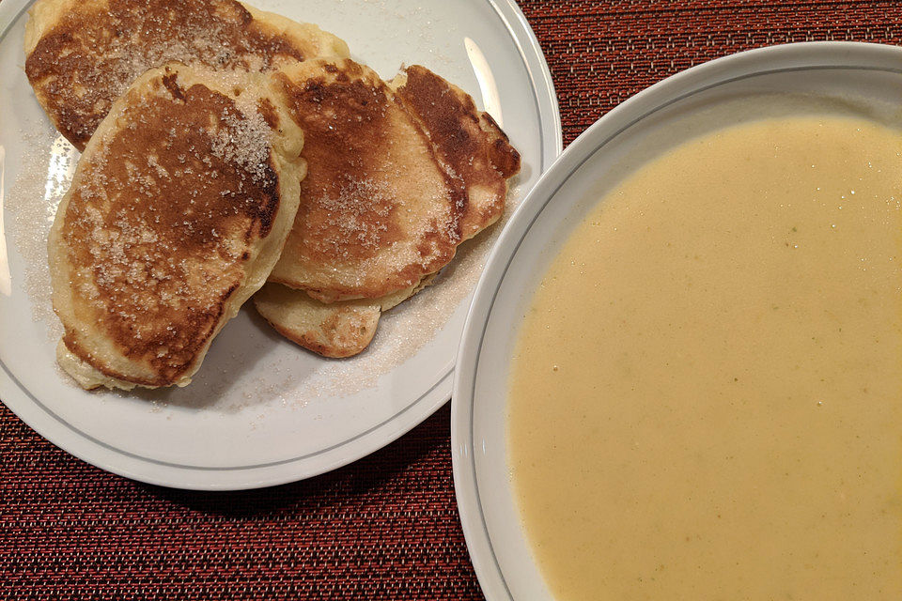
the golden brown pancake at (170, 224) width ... 2.8 inches.
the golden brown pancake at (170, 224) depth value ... 12.5 inches.
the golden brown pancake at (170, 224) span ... 4.5 inches.
